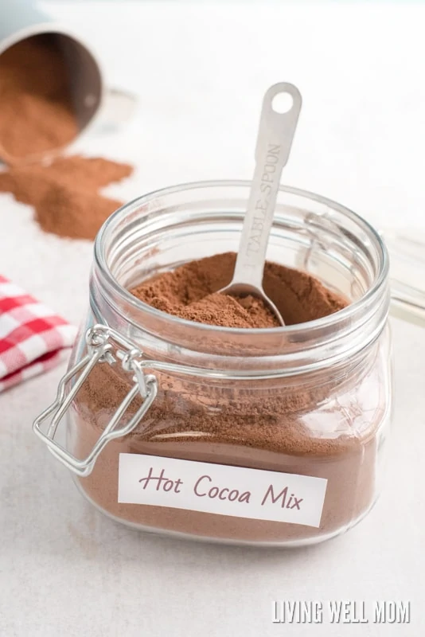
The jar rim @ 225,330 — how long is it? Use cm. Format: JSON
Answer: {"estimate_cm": 9.7}
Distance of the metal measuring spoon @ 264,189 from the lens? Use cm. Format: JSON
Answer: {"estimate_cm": 42.4}
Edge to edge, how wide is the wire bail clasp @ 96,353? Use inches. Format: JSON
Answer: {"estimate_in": 1.1}
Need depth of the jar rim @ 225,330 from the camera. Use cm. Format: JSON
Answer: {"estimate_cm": 37.4}
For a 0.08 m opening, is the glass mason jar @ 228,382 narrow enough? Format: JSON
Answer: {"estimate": false}
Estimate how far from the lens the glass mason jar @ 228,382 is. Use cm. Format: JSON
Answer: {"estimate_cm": 38.5}
